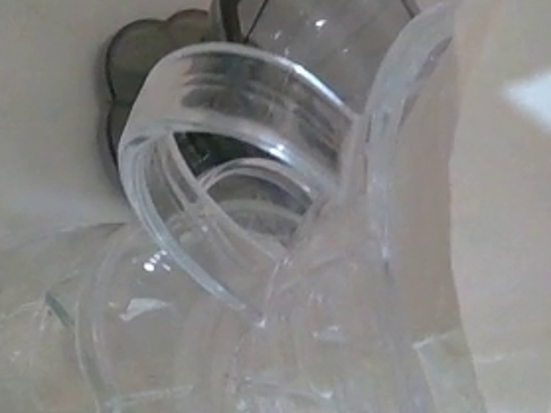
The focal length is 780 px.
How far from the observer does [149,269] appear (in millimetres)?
154

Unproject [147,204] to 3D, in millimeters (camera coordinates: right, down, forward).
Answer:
(-18, 0, 118)

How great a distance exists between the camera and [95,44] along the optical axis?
290mm

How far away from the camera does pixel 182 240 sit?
0.12 m

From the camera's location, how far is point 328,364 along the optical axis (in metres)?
0.11

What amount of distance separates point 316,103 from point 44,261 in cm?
17.1

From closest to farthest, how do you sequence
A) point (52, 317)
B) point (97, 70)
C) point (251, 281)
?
point (251, 281)
point (52, 317)
point (97, 70)

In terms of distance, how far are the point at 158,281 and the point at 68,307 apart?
0.11 meters

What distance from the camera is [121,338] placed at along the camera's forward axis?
0.15m

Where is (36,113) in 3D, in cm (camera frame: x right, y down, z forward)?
(-7.7, -3.0, 26.6)

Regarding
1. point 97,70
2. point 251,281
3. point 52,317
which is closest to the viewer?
point 251,281

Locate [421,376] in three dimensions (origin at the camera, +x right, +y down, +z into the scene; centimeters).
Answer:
(1.6, 1.8, 8.1)

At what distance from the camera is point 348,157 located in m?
0.10

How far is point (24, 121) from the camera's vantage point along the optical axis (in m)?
0.26

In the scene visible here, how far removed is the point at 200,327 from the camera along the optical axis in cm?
15.4

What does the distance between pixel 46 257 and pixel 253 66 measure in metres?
0.17

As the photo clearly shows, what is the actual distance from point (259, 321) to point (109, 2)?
0.20 m

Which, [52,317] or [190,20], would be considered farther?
[190,20]

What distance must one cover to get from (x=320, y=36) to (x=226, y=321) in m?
0.17

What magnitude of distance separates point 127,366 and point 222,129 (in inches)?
2.70

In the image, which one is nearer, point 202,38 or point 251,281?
point 251,281

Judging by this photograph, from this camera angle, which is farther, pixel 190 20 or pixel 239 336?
pixel 190 20

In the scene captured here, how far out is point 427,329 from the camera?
0.265 feet
